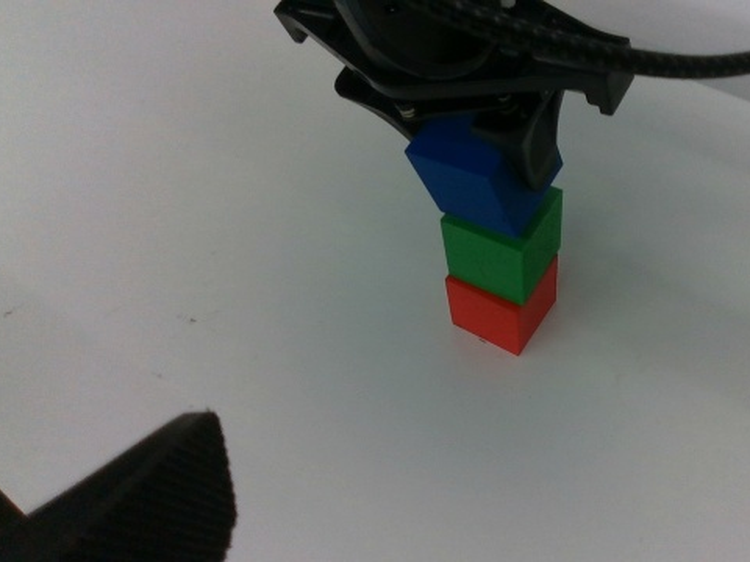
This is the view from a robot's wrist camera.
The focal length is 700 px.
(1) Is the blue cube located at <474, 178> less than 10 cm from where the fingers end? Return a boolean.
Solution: False
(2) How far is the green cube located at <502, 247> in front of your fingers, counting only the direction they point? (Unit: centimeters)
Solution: 25.1 cm
